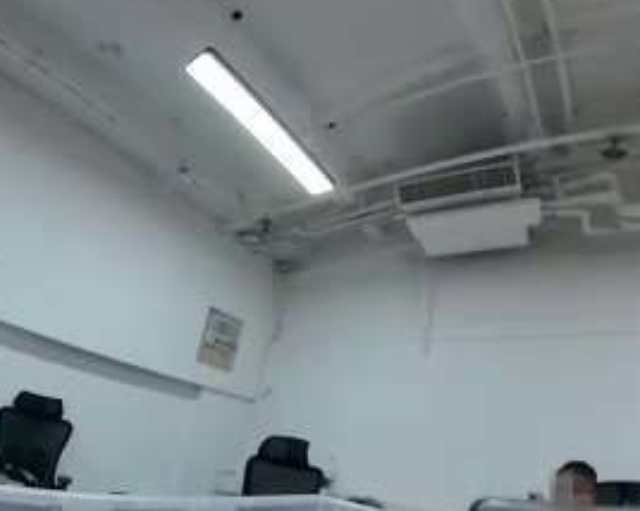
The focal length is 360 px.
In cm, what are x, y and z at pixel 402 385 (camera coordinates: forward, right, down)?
(285.7, 70.7, 108.2)

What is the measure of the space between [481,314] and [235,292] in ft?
7.773

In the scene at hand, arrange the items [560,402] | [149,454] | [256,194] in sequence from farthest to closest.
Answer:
[256,194], [149,454], [560,402]

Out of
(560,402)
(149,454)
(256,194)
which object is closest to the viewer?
(560,402)

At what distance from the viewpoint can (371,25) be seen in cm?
216.1

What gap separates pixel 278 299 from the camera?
13.551 ft

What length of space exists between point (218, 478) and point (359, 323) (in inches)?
82.90

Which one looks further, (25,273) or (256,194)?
(256,194)

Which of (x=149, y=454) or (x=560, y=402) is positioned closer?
(x=560, y=402)

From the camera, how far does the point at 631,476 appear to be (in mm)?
1633

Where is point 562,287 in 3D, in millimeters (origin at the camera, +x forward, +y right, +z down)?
(2574, 1926, 178)

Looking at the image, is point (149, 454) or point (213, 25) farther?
point (149, 454)

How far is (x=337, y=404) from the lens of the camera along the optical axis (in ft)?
10.037

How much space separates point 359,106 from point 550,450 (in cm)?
281.8

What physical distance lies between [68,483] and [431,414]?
104.15 inches

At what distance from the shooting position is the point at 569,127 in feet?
7.686

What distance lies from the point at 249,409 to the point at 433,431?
1.963m

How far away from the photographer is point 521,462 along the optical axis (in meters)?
2.069

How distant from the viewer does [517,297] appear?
2733mm

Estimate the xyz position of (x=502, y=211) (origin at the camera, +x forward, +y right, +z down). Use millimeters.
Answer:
(2452, 1281, -352)

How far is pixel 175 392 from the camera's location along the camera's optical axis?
2917 millimetres

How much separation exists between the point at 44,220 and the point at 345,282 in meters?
2.754

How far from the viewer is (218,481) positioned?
300.8 cm
